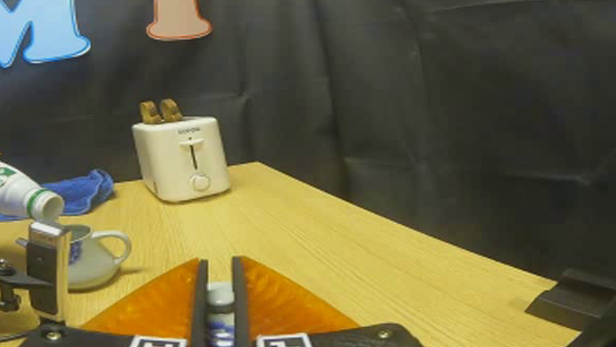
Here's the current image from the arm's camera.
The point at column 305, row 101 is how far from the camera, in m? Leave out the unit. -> 0.806
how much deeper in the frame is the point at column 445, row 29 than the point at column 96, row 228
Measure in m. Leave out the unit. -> 0.112
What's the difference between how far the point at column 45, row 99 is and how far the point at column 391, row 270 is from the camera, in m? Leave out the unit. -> 0.237
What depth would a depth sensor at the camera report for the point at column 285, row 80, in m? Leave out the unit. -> 0.810
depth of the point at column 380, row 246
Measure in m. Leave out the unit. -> 0.358
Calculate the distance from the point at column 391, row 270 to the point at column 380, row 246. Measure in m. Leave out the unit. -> 0.055
